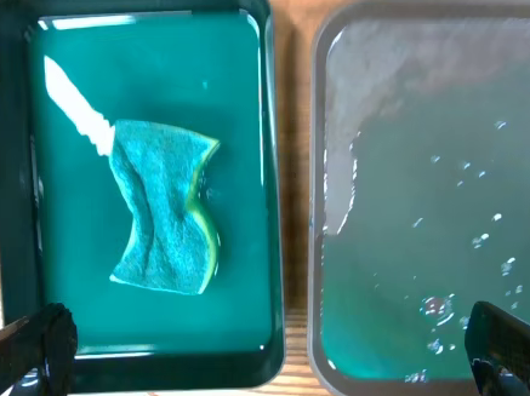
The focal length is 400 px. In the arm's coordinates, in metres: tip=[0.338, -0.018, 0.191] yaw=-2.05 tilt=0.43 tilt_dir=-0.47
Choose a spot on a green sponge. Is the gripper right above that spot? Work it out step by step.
Green sponge: at (161, 153)
Spot straight below the gripper: (271, 227)
Offset right in the picture ≈ -0.072 m
Offset up in the picture ≈ 0.049 m
Picture right, in the arm's axes = (cos(yaw), sin(yaw)) = (cos(-2.05), sin(-2.05)) = (-0.461, -0.887)
Picture up, in the arm's axes = (-sin(yaw), cos(yaw)) = (0.887, -0.461)
Move = offset right × picture right + offset up × picture up = -0.072 × (-0.461, -0.887) + 0.049 × (0.887, -0.461) = (0.077, 0.041) m
Goal = tip + move = (0.338, -0.018) + (0.077, 0.041) = (0.415, 0.023) m
Distance to move = √(0.077² + 0.041²) = 0.087 m
Lined up (within 0.02 m)? 0.087 ≥ 0.02, so no
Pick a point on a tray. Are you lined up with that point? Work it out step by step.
Tray: at (164, 340)
Spot straight below the gripper: (271, 227)
Offset right in the picture ≈ -0.080 m
Offset up in the picture ≈ -0.090 m
Picture right, in the arm's axes = (cos(yaw), sin(yaw)) = (cos(-2.05), sin(-2.05)) = (-0.461, -0.887)
Picture up, in the arm's axes = (-sin(yaw), cos(yaw)) = (0.887, -0.461)
Move = offset right × picture right + offset up × picture up = -0.080 × (-0.461, -0.887) + (-0.090) × (0.887, -0.461) = (-0.043, 0.112) m
Goal = tip + move = (0.338, -0.018) + (-0.043, 0.112) = (0.295, 0.094) m
Distance to move = √((-0.043)² + 0.112²) = 0.120 m
Lined up (within 0.02 m)? 0.120 ≥ 0.02, so no
